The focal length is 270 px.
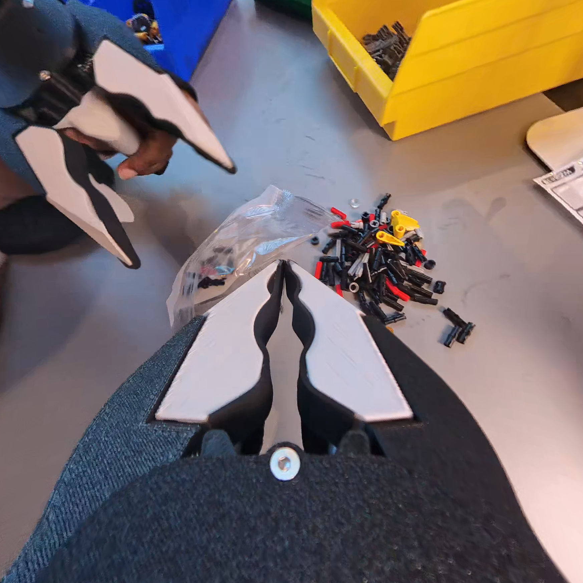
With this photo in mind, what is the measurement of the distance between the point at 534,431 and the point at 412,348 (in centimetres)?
7.9

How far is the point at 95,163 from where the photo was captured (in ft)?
0.940

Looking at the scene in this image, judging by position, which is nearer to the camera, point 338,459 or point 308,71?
point 338,459

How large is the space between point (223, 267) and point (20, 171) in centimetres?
13.1

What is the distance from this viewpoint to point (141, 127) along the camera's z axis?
20.1 cm

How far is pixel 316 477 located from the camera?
50 mm

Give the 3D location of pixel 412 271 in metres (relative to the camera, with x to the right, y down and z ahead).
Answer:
(0.093, -0.015, 0.207)

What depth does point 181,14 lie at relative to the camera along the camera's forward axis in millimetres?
335

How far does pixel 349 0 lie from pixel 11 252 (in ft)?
1.544

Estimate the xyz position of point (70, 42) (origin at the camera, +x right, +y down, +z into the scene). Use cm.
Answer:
(-12.6, -14.3, 15.2)

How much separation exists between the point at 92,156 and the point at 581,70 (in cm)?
49.3

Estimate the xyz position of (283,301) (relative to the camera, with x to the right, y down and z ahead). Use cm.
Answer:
(-0.6, 0.8, 21.9)

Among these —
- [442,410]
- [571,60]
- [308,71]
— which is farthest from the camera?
[308,71]

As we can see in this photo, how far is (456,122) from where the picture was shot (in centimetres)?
27.1

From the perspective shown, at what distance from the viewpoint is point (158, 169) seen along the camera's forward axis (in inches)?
9.38

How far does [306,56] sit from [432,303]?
14.69 inches

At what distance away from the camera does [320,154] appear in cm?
28.2

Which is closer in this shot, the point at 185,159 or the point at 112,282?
the point at 112,282

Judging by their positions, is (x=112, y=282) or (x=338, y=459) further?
(x=112, y=282)

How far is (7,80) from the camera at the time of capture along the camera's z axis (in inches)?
6.11

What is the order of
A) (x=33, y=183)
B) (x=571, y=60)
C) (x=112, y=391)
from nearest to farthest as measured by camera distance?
(x=33, y=183), (x=112, y=391), (x=571, y=60)

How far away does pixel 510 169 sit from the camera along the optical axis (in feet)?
0.786

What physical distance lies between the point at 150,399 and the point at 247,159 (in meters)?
0.286
